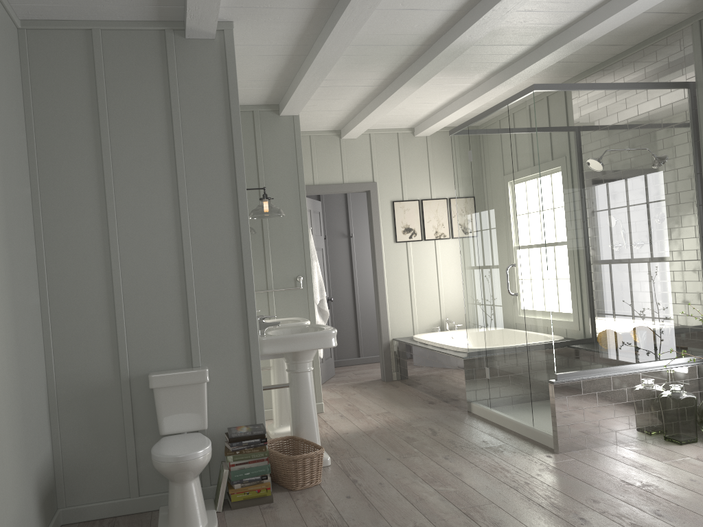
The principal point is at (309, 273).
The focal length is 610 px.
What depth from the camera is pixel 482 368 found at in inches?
191

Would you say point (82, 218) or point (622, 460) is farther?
point (622, 460)

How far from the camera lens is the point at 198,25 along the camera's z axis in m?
3.35

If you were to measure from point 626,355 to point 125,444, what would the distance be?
10.5 ft

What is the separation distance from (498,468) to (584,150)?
2.11m

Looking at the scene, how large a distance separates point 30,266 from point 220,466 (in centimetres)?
153

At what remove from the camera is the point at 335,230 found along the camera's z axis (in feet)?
26.0

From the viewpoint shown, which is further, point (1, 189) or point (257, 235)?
point (257, 235)

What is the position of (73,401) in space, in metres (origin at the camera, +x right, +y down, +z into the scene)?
(-1.30, 0.71, 3.36)

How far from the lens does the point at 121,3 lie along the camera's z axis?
3.22m

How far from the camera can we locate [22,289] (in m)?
2.97

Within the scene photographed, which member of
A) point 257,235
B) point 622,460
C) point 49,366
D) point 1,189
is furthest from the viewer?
point 257,235

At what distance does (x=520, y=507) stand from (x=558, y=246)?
5.53 ft

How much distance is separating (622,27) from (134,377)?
3.95 meters

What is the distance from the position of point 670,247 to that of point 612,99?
107 centimetres

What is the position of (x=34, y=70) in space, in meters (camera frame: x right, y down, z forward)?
(-1.51, -1.12, 3.34)

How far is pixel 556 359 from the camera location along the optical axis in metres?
3.90

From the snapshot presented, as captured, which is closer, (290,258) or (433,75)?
(433,75)

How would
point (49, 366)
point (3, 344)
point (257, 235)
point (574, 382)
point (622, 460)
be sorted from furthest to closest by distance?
1. point (257, 235)
2. point (574, 382)
3. point (622, 460)
4. point (49, 366)
5. point (3, 344)

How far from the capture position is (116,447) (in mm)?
3405

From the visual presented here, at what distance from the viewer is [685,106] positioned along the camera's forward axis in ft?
13.6

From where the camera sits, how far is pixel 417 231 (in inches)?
266

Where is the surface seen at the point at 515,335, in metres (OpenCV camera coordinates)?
(1.47, 0.44, 4.34)
